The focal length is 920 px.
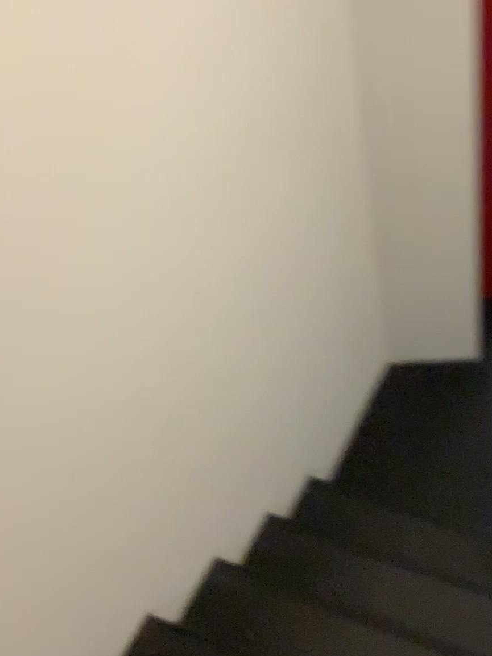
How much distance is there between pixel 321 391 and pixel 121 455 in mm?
1166

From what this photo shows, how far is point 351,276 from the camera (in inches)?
122

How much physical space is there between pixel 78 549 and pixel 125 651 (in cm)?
38

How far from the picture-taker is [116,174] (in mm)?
1804

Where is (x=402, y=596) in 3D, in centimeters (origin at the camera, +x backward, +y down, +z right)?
(-247, 73, 42)

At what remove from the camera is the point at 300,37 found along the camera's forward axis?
2411 millimetres

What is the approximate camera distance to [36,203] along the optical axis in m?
1.61

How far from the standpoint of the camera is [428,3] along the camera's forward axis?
254 centimetres

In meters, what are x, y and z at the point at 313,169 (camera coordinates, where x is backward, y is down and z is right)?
(-2.67, -0.46, 0.19)

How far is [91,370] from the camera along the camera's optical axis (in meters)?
1.87

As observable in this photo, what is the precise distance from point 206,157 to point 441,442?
5.35ft

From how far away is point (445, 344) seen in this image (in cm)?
347

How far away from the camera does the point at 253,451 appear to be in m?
2.67

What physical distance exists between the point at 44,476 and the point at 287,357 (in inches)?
43.4

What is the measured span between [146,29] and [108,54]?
0.13 meters

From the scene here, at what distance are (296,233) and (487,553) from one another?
1.11 meters

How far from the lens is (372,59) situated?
107 inches

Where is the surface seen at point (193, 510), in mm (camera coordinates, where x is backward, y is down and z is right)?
(-2393, 472, -134)
